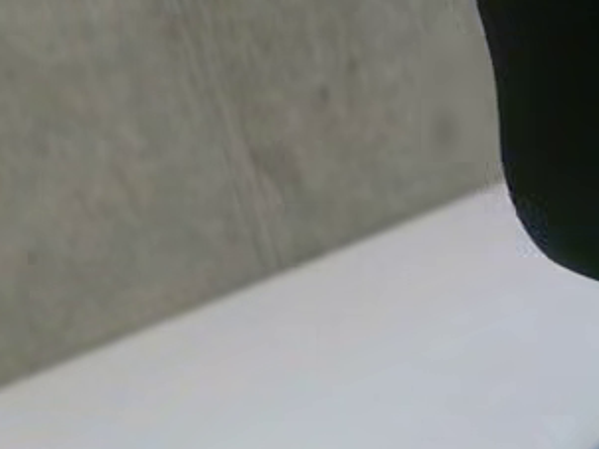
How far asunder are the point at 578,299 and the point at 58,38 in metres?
0.459

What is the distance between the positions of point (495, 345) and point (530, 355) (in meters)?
0.026

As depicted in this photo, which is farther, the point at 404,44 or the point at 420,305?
the point at 404,44

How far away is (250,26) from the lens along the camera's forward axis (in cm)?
70.6

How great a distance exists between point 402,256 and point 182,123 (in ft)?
0.762

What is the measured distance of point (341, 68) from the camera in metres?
0.748

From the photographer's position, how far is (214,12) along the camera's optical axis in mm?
690

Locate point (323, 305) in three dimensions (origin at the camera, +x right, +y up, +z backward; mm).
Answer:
(18, -67, -683)

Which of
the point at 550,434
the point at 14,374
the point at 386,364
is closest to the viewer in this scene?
the point at 550,434

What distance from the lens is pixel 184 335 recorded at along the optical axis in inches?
27.35

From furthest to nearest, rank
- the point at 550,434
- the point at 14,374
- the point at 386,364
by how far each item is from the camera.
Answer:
the point at 14,374
the point at 386,364
the point at 550,434

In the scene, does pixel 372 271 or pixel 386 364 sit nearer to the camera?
pixel 386 364

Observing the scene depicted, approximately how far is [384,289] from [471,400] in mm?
171

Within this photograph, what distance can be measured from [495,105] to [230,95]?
0.282 m

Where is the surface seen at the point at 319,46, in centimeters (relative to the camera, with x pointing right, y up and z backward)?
(1.8, 16.9, -73.6)

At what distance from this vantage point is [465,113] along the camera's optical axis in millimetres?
811

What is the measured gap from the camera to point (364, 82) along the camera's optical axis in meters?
0.761

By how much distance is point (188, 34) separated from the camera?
2.248 feet

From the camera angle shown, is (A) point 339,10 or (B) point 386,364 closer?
(B) point 386,364

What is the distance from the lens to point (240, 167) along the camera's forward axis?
0.730 metres

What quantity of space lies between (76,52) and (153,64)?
0.070 m

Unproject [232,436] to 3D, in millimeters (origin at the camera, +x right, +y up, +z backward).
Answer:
(-47, -142, -542)

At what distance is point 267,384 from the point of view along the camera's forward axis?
0.591 metres
